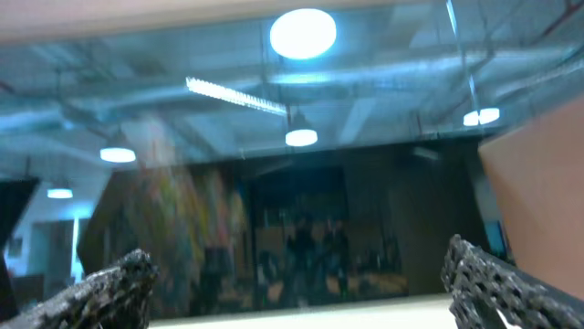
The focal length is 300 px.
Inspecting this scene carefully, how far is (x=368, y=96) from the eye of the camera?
6.254 ft

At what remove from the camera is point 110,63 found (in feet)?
5.182

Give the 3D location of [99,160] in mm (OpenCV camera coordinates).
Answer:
(-1188, -18, 1834)

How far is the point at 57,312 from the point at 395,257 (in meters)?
1.896

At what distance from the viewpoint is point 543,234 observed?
641 mm

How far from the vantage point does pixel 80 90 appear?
171.5cm

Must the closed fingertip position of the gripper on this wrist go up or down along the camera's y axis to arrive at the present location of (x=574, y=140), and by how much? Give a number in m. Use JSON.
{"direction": "up", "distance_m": 0.078}

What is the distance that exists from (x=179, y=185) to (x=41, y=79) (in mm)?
938

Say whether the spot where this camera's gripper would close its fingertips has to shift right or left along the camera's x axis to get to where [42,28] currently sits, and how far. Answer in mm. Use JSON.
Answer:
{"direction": "left", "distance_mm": 892}

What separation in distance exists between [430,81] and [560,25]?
0.679 metres

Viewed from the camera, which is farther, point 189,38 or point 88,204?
point 88,204

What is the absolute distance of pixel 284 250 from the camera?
6.045 feet

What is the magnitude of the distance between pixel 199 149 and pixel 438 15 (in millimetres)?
1541

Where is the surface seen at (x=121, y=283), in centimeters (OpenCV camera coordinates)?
(-4.8, 3.4, 8.4)

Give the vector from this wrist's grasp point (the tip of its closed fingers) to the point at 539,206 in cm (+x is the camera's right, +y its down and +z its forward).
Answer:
(54.8, 6.1, 54.5)

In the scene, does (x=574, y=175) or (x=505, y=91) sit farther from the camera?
(x=505, y=91)

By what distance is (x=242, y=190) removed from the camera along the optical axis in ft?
6.296

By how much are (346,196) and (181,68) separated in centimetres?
124.8

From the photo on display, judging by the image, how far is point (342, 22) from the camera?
150.6 centimetres

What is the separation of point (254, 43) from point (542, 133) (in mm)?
1367

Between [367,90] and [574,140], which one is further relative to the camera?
[367,90]

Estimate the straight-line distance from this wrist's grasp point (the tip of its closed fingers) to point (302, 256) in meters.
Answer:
1.818

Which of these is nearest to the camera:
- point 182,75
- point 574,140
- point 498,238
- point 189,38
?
point 574,140

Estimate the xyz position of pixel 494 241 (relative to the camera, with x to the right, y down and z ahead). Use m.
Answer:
(0.663, 0.254, 0.948)

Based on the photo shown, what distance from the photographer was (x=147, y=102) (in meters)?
1.794

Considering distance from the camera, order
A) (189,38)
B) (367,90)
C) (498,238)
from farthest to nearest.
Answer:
(367,90), (189,38), (498,238)

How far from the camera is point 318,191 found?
188.9cm
